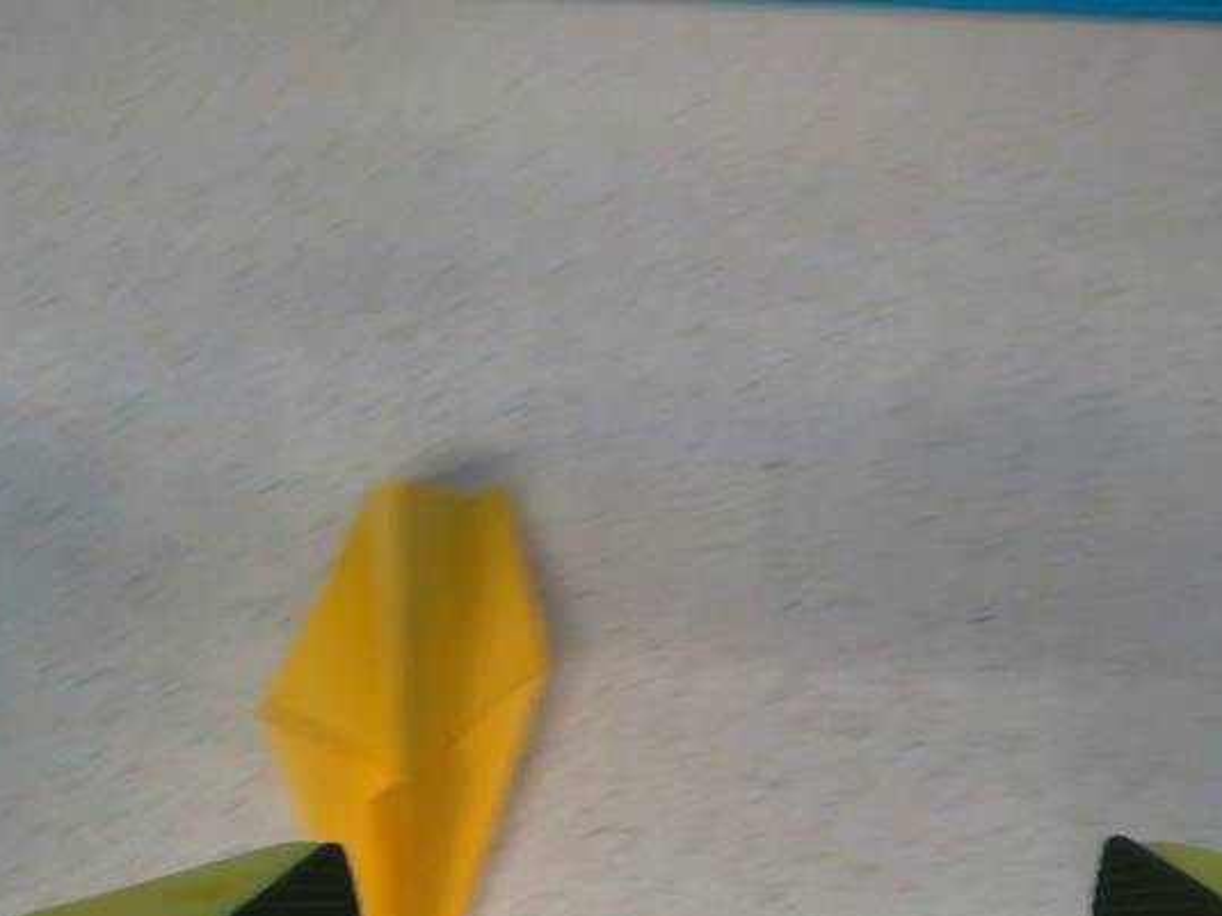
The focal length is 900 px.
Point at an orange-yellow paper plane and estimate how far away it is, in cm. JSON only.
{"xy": [403, 697], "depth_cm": 29.7}
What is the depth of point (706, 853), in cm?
31.0
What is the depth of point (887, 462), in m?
0.372
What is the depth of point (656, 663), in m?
0.337
